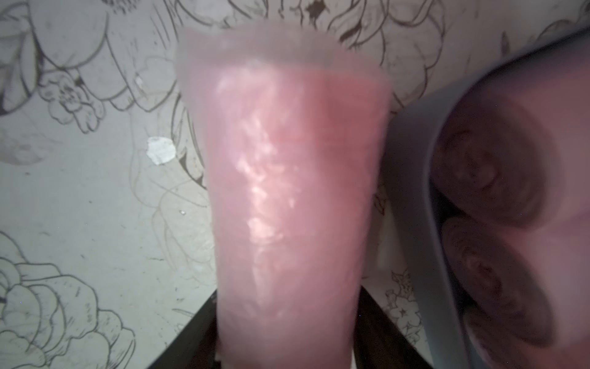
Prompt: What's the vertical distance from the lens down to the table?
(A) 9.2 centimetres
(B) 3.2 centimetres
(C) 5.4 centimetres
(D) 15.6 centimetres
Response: (A) 9.2 centimetres

